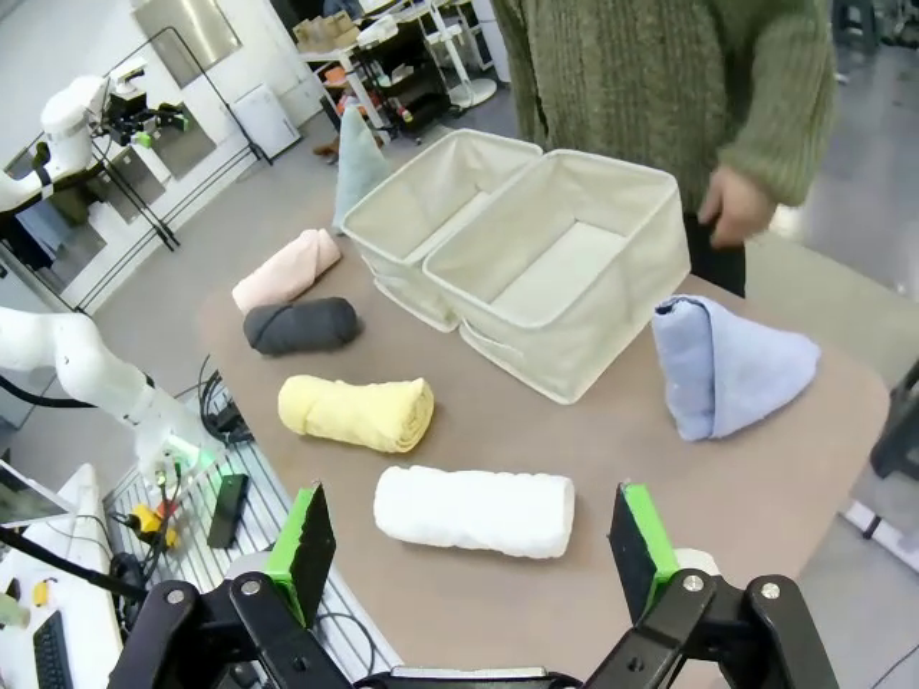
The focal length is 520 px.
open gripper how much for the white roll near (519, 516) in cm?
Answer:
8.1 cm
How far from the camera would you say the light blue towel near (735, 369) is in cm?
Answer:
44.5 cm
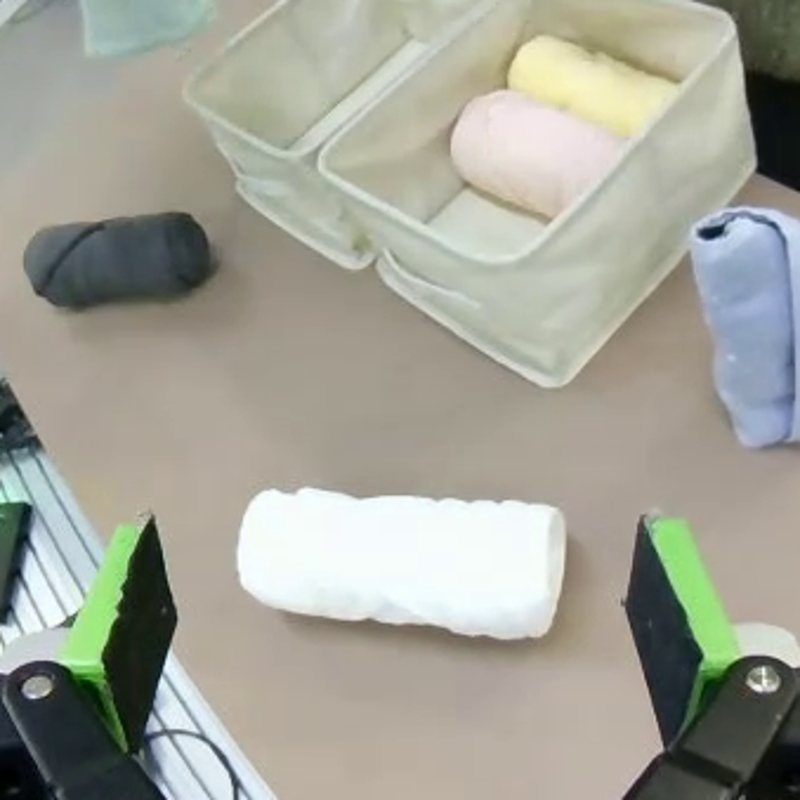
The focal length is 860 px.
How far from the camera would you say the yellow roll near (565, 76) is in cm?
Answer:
69.1 cm
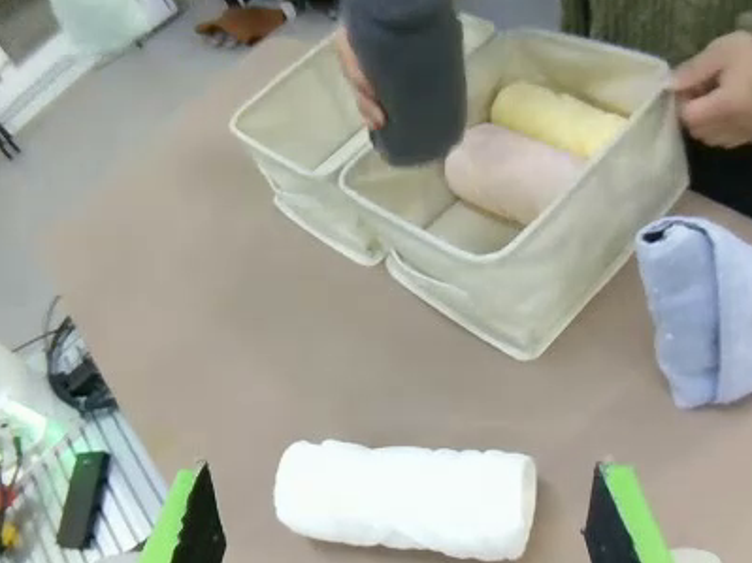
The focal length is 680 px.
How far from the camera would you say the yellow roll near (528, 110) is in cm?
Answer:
69.6 cm
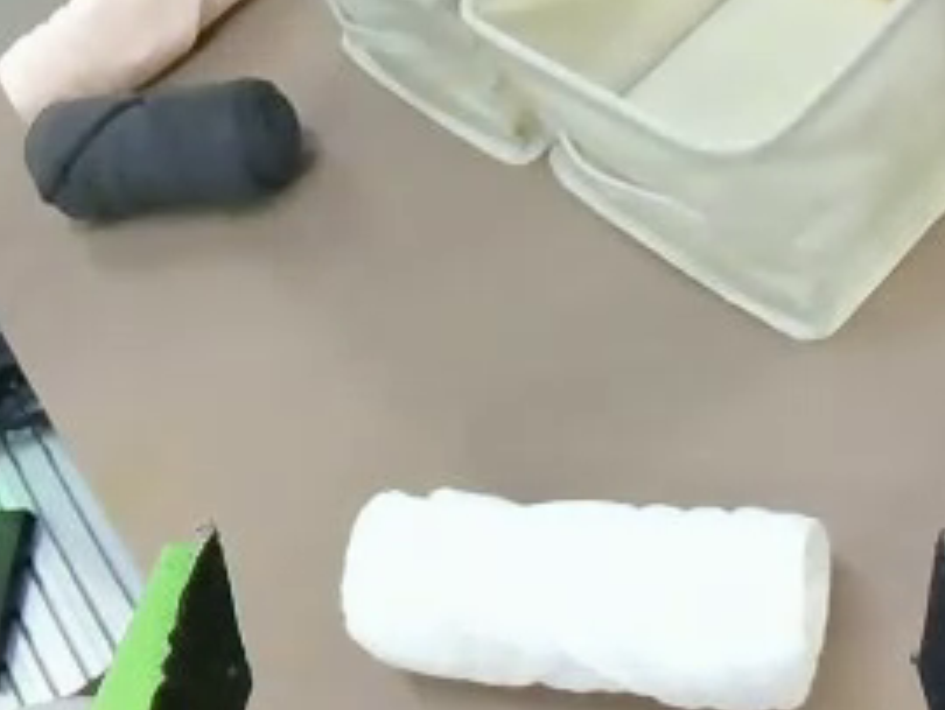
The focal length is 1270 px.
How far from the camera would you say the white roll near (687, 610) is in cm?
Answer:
47.4 cm
